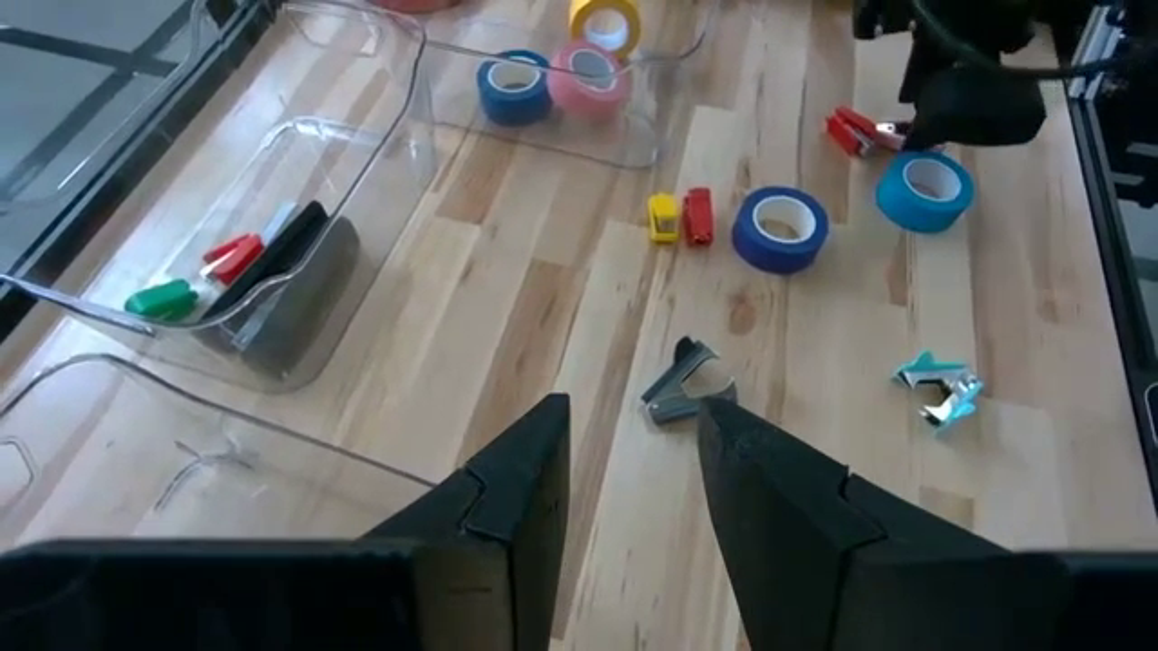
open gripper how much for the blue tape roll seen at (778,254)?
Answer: 61 mm.
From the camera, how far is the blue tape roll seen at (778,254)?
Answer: 410 mm.
